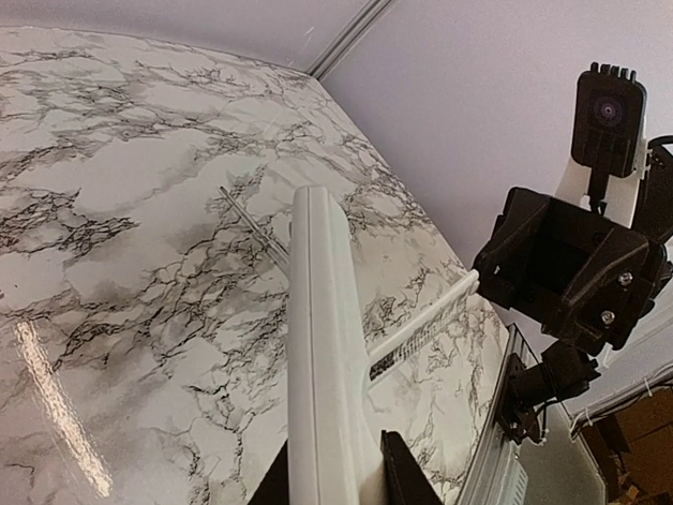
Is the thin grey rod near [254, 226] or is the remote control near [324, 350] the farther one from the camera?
the thin grey rod

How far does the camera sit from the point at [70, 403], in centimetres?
15.5 cm

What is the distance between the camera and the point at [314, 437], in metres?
0.067 m

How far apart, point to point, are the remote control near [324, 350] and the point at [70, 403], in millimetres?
177 mm

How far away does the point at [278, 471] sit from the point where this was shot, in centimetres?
6.9 cm

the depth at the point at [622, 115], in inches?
5.0 in

